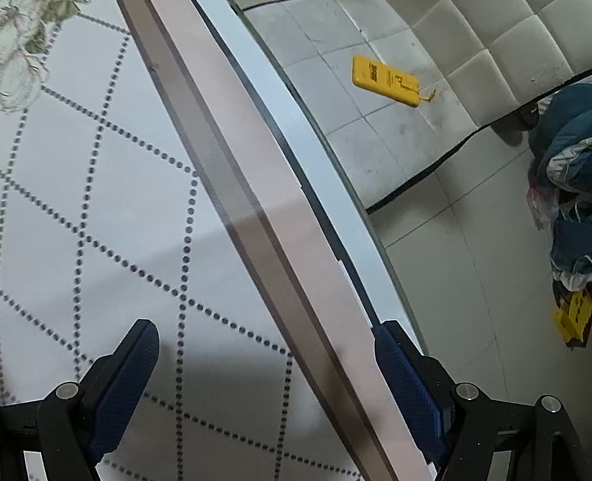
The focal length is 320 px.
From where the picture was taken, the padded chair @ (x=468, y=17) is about 446 mm away.
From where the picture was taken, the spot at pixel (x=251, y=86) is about 167 mm away.
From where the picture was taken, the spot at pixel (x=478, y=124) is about 577 mm away.
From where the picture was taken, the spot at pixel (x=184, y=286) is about 153 mm away.
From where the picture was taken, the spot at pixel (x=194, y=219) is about 156 mm away.
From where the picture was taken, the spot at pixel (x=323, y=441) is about 167 mm away.
